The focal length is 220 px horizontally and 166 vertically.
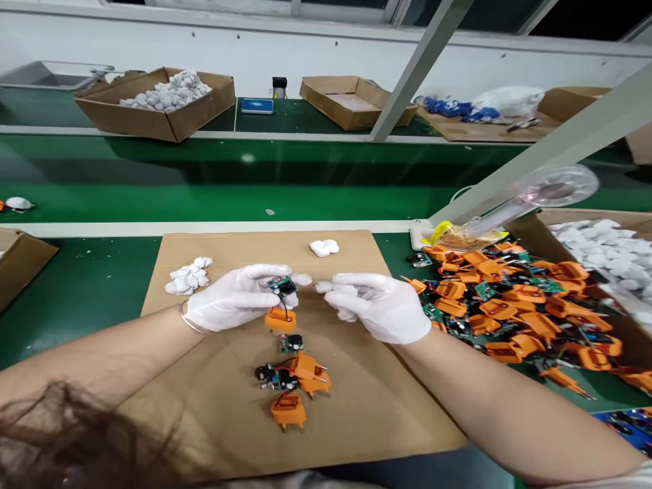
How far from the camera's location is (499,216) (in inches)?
14.89

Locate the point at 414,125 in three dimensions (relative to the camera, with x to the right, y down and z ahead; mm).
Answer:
(288, -532, 824)

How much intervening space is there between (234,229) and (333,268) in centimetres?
20.5

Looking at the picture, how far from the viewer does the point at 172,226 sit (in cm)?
33.8

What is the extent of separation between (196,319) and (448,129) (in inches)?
41.46

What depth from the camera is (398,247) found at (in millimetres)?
445

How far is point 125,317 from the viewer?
0.801 ft

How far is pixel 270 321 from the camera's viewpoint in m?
0.226

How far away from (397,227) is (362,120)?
487 mm

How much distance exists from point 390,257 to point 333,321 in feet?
0.614

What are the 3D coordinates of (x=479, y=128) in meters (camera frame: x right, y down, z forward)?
(0.520, -0.538, 0.910)

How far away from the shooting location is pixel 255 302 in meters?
0.216

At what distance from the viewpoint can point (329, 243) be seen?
0.382 m

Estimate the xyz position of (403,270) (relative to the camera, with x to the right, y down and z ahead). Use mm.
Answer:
(128, 59, 414)

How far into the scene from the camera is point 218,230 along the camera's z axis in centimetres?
36.8

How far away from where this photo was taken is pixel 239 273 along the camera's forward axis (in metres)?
0.245

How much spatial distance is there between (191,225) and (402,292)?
35.7 cm
